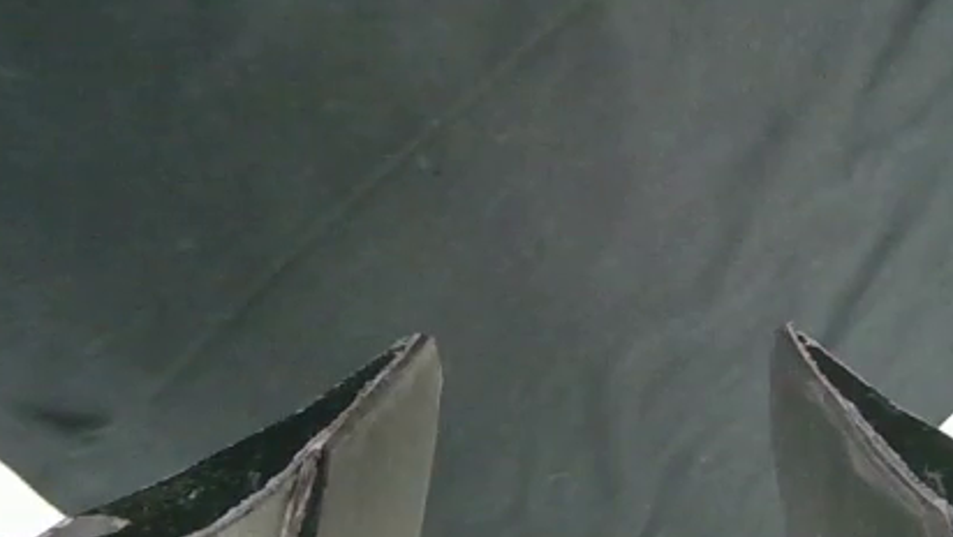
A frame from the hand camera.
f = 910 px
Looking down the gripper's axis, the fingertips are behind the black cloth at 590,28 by 8.1 cm.
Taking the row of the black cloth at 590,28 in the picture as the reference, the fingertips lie below it.
